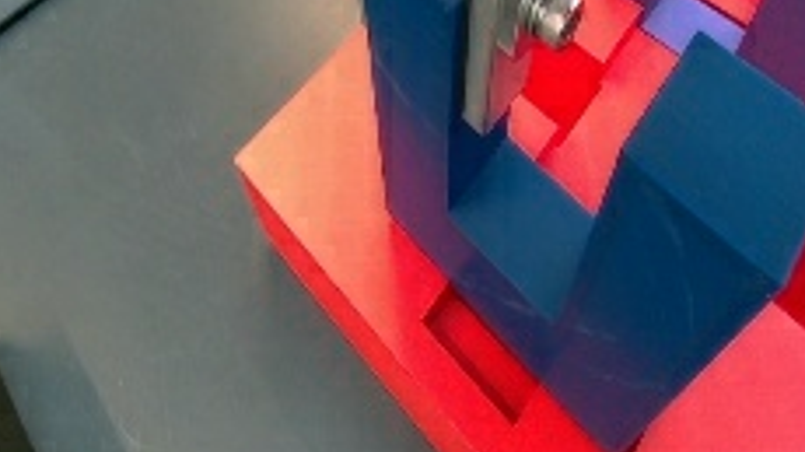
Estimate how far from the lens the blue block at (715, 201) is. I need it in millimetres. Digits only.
94
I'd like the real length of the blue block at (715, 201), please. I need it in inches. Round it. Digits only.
4
